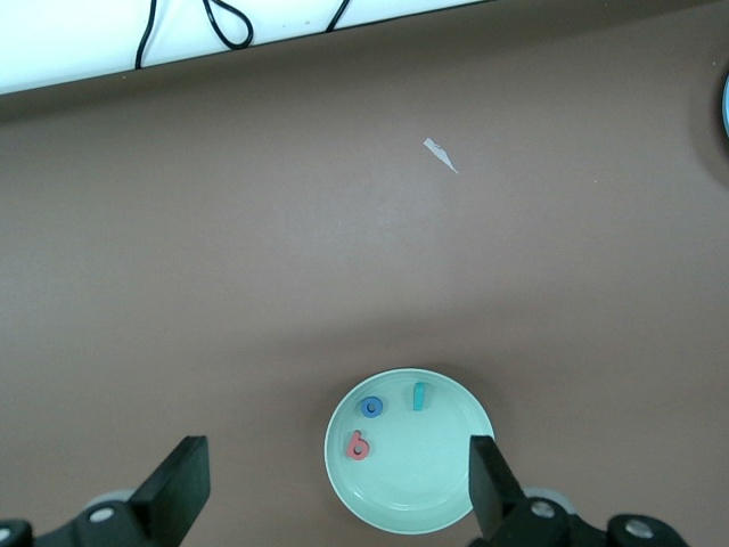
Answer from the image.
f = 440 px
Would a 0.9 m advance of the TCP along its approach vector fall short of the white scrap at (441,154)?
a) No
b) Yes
a) No
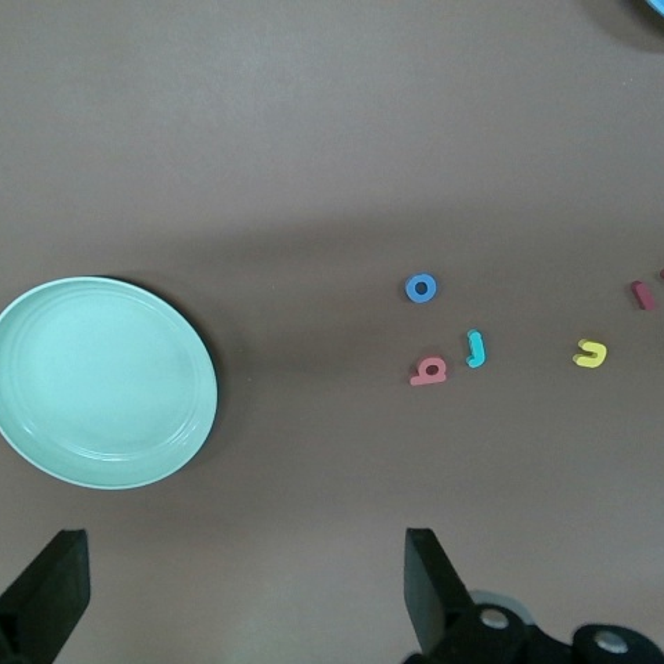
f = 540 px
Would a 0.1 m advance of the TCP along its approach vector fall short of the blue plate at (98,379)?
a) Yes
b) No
a) Yes
